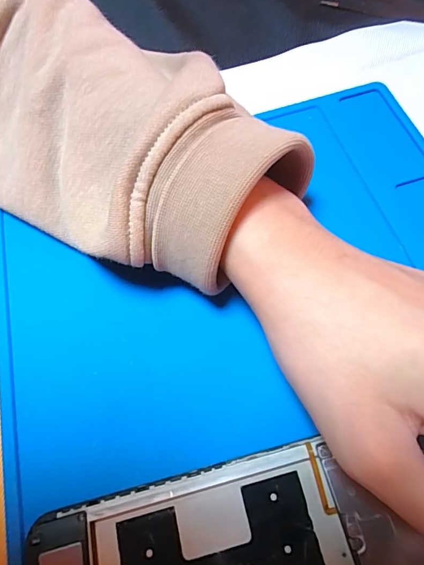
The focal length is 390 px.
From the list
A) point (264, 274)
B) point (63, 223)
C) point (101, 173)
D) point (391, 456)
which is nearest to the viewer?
point (391, 456)

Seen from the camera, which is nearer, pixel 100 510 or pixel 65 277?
pixel 100 510

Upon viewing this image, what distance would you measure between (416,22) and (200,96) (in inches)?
7.77

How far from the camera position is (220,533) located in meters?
0.144

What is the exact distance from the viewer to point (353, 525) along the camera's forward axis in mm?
140

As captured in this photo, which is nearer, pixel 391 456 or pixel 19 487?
pixel 391 456

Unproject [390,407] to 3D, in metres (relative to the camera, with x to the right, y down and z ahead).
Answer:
(0.052, 0.036, 0.118)

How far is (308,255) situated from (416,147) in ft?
0.373

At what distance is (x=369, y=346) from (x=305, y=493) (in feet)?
0.206

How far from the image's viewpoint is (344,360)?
0.124 m

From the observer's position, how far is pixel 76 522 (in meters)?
0.144

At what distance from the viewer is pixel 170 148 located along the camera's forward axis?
138 mm

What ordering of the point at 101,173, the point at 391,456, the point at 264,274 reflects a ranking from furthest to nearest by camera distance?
the point at 101,173
the point at 264,274
the point at 391,456

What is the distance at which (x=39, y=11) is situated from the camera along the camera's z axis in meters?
0.175

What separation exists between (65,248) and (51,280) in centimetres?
1.7

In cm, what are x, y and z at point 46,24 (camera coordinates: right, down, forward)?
(-7.8, -12.2, 17.3)

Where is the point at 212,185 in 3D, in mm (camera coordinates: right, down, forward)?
(0, -35, 134)

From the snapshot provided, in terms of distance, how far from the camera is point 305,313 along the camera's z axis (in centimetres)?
13.2

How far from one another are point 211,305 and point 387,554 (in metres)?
0.105

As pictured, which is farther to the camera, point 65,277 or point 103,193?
point 65,277

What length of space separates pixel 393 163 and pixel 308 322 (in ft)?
0.391

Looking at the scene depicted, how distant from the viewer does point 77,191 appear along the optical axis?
160mm

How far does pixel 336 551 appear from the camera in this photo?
14.1cm
